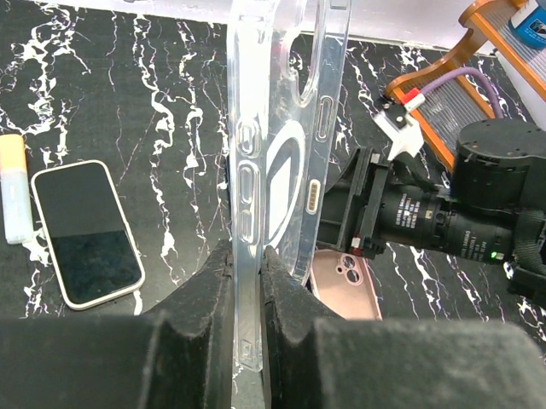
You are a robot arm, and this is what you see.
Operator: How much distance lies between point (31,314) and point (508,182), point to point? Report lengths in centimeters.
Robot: Approximately 40.2 cm
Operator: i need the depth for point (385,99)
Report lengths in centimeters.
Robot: Approximately 62.0 cm
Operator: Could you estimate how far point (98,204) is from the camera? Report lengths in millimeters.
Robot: Approximately 372 mm
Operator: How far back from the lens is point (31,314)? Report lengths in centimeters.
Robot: Approximately 31.8 cm
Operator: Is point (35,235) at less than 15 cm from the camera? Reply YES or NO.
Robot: NO
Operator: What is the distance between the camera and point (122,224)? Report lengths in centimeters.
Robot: Approximately 37.1 cm
